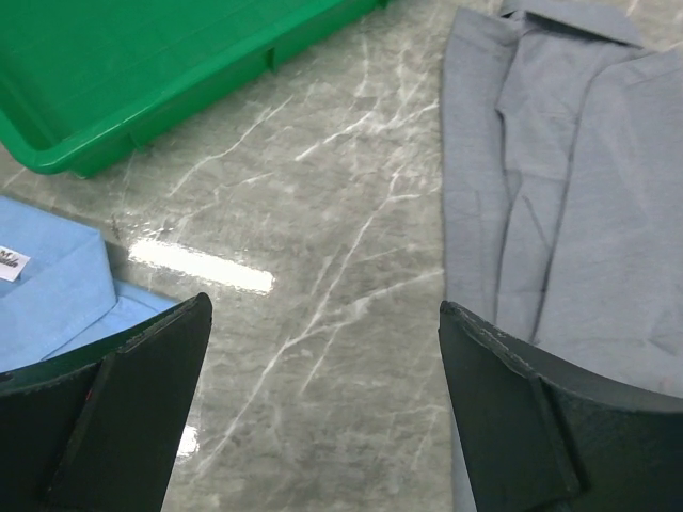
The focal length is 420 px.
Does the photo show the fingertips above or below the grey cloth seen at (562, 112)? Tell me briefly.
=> The fingertips appear below the grey cloth seen at (562, 112) in the photo.
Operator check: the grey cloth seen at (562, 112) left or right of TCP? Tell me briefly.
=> Right, no doubt.
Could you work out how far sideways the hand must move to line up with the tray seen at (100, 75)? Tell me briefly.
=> It comes to 18.3 cm to the left.
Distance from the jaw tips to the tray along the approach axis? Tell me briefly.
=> 23.1 cm.
